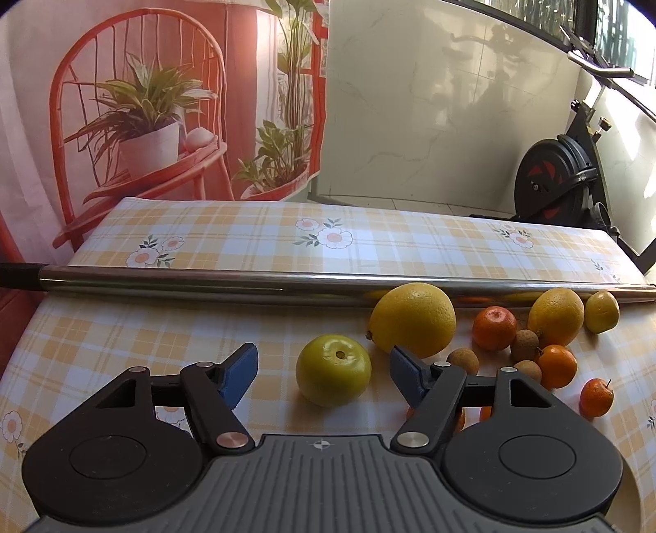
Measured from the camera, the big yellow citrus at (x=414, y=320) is 19.5 cm away.
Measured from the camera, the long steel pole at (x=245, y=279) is 24.4 cm away.
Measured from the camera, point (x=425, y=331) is 19.5 cm away.
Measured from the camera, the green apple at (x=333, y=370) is 16.2 cm away.
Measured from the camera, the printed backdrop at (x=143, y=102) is 42.5 cm away.
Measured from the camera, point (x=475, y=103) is 109.4 cm away.
